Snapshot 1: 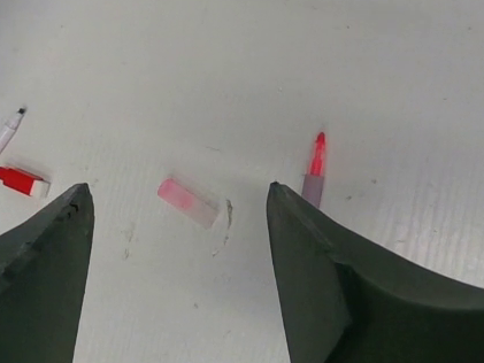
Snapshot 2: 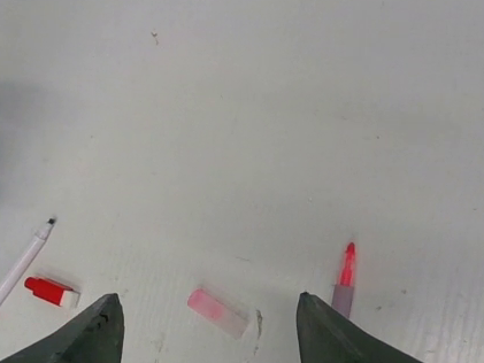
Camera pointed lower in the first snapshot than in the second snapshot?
Yes.
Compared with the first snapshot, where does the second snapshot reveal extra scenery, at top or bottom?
Top.
